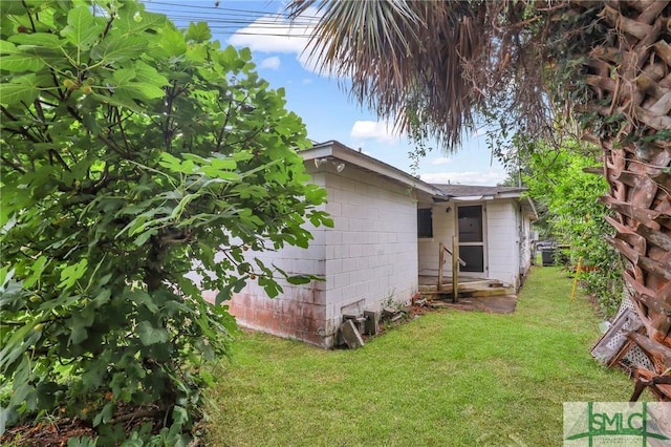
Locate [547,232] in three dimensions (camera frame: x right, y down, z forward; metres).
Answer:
(7.06, 0.30, 10.55)

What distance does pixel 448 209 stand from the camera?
970cm

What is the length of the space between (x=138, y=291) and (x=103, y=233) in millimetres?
319

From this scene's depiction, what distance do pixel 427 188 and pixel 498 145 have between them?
13.3ft

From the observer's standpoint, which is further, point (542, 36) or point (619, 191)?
point (542, 36)

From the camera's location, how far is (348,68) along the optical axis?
304 cm

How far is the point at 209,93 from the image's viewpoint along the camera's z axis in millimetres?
1765

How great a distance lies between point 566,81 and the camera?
2117mm

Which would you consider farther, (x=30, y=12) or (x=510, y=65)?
(x=510, y=65)

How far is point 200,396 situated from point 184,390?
22cm

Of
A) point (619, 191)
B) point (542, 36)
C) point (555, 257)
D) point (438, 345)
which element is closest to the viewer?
point (619, 191)

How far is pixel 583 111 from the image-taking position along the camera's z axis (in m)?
2.00

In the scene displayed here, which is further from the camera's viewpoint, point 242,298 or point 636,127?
point 242,298

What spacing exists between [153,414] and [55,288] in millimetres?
1283

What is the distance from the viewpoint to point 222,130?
6.04ft

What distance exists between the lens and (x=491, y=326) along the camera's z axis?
541 cm

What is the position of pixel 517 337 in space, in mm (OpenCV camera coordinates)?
(2781, 1739, 4852)

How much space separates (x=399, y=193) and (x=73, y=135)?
6259 millimetres

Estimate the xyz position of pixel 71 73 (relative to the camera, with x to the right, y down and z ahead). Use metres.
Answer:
(-0.93, -0.53, 1.12)

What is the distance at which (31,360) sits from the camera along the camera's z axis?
1.46 meters

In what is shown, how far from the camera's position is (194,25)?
166 centimetres

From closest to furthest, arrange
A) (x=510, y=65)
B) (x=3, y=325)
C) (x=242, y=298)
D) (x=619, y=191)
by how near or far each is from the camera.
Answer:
(x=3, y=325), (x=619, y=191), (x=510, y=65), (x=242, y=298)

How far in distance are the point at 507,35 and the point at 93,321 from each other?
355cm
